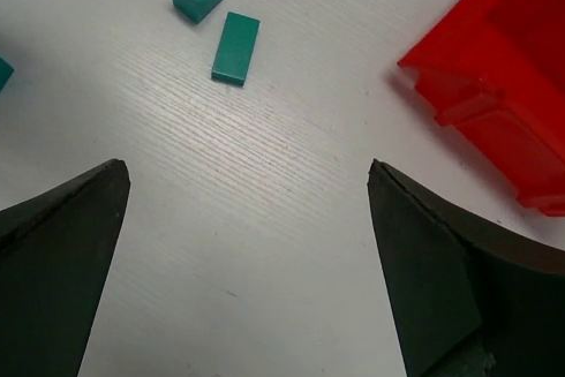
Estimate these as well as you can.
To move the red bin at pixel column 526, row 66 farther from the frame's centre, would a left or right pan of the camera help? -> Left.
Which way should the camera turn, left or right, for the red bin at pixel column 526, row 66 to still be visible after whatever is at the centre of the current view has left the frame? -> Right.
